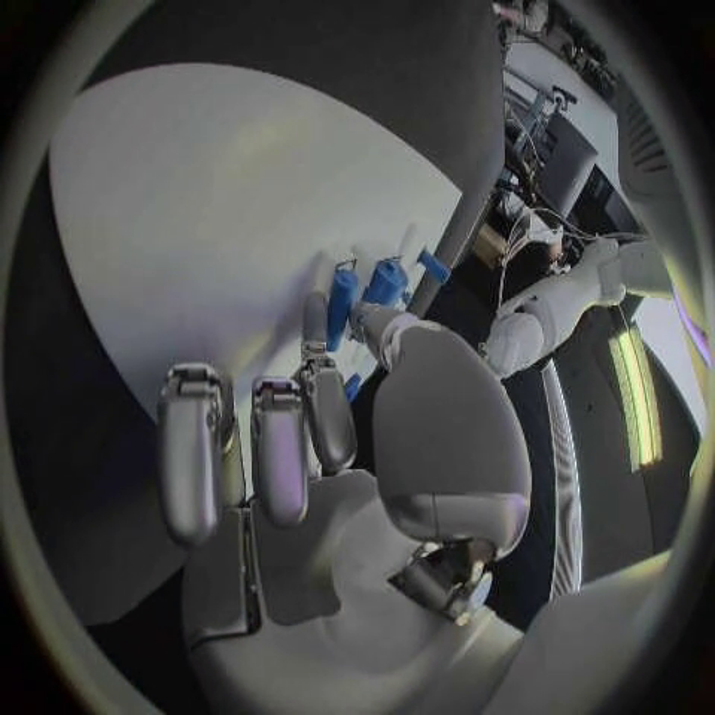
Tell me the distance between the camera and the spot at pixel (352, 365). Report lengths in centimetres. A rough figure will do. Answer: Somewhere near 31 cm.
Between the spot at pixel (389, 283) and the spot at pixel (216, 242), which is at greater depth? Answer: The spot at pixel (389, 283).
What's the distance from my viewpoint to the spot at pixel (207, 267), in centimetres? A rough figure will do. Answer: The depth is 6 cm.
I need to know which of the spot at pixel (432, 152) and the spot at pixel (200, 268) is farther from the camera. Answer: It's the spot at pixel (432, 152).
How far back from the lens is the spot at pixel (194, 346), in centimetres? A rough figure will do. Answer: About 8 cm from the camera.
